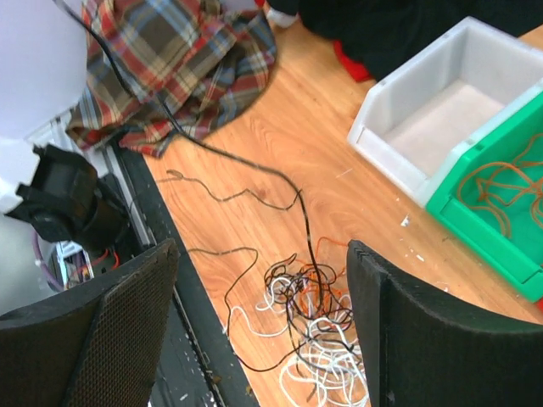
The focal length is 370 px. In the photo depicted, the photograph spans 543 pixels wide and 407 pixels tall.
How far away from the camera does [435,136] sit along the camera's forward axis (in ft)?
1.385

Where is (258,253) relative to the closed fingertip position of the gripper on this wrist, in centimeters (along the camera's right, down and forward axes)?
(-1.1, 3.8, 27.2)

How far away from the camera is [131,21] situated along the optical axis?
48.8 centimetres

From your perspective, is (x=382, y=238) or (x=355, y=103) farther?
(x=355, y=103)

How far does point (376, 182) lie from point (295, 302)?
16.4 cm

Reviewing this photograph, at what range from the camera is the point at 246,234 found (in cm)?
43.8

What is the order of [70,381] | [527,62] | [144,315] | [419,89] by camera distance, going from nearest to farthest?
[70,381]
[144,315]
[527,62]
[419,89]

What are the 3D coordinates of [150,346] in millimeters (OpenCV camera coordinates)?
(-39, 46, 117)

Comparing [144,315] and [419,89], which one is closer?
[144,315]

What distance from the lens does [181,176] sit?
0.512 metres

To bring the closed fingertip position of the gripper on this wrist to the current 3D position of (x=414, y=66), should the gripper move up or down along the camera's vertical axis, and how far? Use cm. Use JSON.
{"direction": "up", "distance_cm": 16.5}

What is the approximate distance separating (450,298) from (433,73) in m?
0.393

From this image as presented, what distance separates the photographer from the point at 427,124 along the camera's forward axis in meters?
0.433

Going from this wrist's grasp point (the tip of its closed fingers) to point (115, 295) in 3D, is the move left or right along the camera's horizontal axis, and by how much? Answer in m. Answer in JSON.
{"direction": "left", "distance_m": 0.035}

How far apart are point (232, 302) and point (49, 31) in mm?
508

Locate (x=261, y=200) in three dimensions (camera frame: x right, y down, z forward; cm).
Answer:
(-1.2, -0.4, 45.3)

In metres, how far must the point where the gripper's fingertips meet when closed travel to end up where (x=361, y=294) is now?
0.045

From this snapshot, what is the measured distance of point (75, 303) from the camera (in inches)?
3.24

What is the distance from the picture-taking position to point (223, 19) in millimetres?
505

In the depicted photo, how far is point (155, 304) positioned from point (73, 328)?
49 millimetres

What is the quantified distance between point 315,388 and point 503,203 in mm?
257

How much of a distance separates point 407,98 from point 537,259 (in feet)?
0.698

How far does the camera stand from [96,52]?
0.518m

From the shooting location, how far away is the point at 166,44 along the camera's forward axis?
489 mm

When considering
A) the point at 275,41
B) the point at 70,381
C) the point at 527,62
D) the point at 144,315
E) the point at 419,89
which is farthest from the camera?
the point at 275,41

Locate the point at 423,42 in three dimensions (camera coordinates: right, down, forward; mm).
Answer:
(198, -209, 466)

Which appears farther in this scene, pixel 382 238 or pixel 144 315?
pixel 382 238
